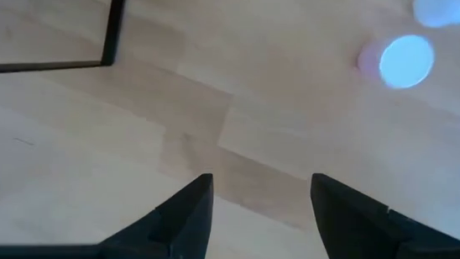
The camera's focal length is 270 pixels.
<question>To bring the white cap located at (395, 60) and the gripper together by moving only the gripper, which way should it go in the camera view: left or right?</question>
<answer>Right.</answer>
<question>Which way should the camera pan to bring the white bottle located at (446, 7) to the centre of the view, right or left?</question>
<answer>Right.</answer>
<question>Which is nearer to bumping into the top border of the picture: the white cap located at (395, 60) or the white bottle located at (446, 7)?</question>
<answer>The white bottle.</answer>
